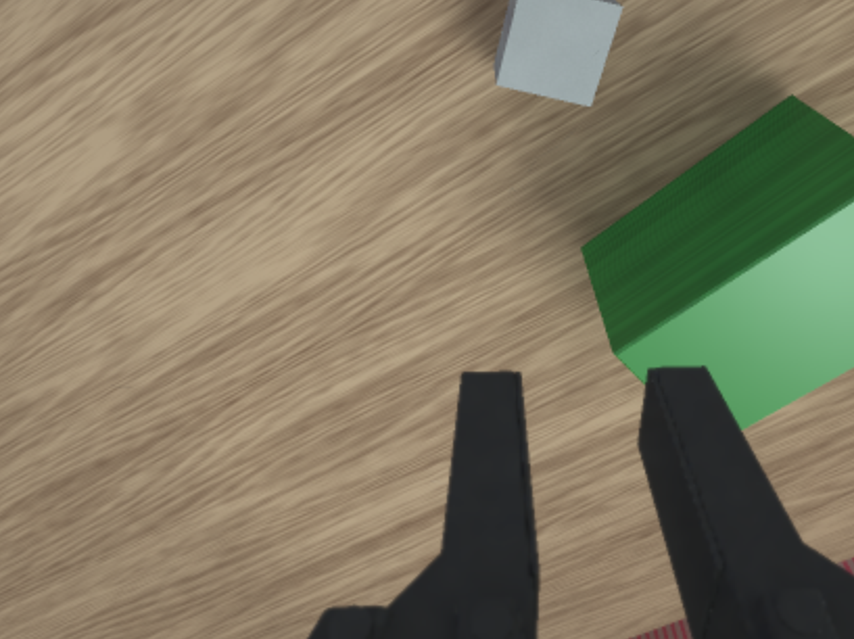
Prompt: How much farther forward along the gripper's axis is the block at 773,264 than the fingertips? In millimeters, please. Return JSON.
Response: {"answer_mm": 76}

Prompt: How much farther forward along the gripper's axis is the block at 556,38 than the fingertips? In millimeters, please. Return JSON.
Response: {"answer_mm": 121}

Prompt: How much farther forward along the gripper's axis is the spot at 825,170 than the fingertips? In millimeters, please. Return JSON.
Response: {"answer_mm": 95}

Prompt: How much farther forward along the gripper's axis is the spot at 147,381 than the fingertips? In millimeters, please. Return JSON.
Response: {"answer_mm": 142}

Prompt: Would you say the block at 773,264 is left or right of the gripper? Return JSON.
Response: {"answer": "right"}

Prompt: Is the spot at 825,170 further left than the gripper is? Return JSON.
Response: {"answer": false}

